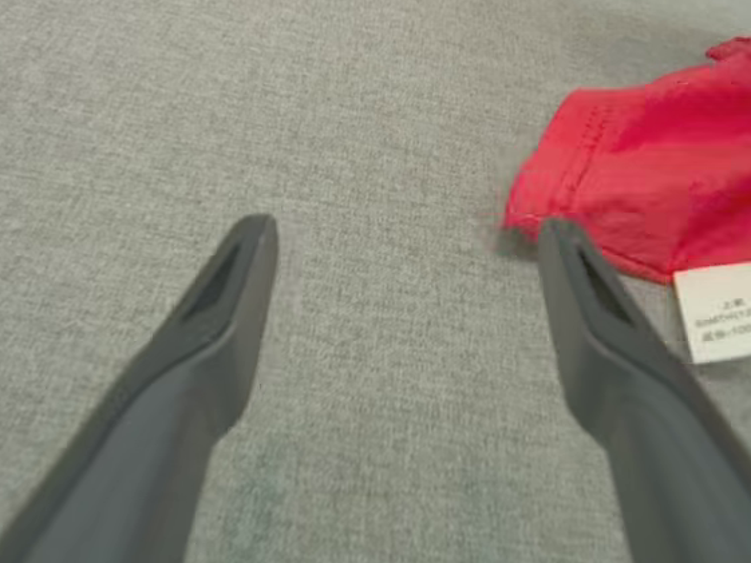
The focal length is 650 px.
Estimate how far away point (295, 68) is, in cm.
23.0
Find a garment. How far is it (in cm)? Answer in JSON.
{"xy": [671, 141], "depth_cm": 20.6}
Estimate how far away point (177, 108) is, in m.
0.21
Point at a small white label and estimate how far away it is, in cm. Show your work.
Position in the image: (736, 314)
Edge pixels: (726, 265), (745, 356)
Size in the image = sqrt((745 - 726)**2 + (356 - 265)**2) = 93 px
Actual size ~ 2.6 cm
Distance = focal length * actual size / size in the image = 650 * 2.6 / 93 = 18.2 cm
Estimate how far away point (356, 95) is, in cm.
22.6
